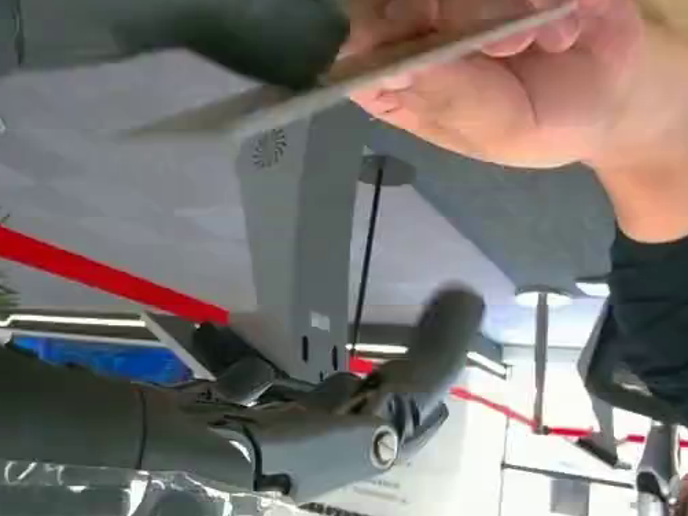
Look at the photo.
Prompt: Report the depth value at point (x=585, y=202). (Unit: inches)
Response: 101.6 in.

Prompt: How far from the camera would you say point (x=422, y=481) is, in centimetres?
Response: 535.9 cm.

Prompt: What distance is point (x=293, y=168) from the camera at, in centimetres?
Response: 121.9 cm.

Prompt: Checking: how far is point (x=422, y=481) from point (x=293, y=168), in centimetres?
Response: 475.7 cm.

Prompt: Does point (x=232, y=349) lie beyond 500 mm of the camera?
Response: Yes.

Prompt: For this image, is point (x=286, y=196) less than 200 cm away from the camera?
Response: Yes.

